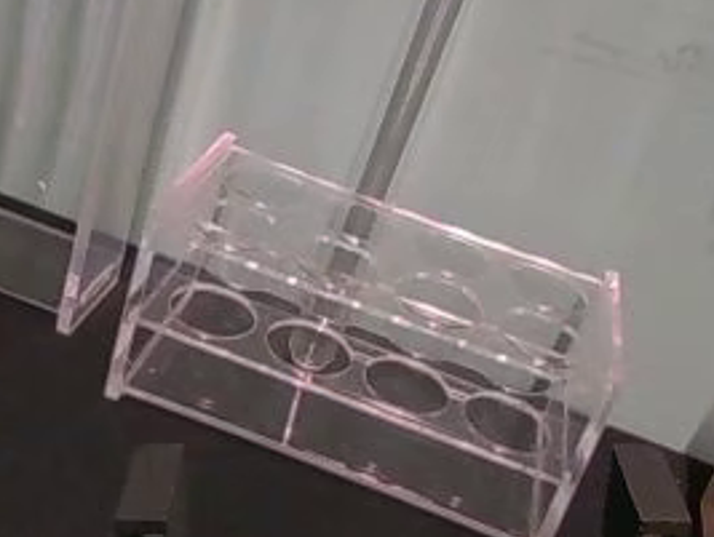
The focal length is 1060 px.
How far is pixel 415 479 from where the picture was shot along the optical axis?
367 mm

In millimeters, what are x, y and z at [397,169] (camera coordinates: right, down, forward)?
(16, -39, 408)

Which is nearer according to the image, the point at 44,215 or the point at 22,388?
the point at 22,388

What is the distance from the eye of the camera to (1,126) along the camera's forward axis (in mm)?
434

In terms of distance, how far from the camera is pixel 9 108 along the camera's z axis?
0.429m

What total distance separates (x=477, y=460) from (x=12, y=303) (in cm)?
17.6

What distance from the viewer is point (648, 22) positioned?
362 mm

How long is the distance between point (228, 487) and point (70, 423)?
55mm

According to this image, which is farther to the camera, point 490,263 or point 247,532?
point 490,263

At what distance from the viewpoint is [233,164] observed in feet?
1.336

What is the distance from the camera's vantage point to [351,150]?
1.346ft

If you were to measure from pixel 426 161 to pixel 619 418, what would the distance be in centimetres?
13.2

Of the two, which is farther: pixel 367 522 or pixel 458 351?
pixel 458 351

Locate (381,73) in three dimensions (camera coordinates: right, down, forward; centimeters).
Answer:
(0.9, -7.4, 39.3)

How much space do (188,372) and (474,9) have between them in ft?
0.539

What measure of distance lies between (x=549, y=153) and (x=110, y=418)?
18.2 centimetres

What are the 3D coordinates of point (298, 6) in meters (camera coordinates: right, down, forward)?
(-0.022, -0.099, 0.389)

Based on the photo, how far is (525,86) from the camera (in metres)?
0.383

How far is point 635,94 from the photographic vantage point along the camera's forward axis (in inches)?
14.74

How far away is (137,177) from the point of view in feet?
1.424

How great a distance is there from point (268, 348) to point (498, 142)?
0.115 metres
